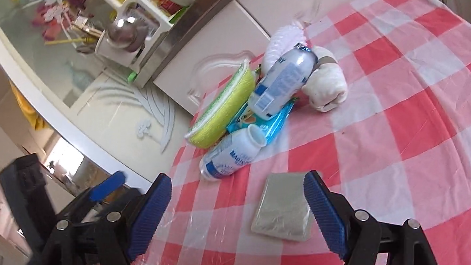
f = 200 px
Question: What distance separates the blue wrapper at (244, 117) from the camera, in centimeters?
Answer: Around 28.4 cm.

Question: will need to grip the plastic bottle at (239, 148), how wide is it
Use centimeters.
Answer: About 4.0 cm across.

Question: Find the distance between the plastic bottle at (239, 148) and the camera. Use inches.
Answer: 8.7 in or so.

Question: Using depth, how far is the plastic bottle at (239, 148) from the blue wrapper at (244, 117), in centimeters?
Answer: Around 7.3 cm, point to point.

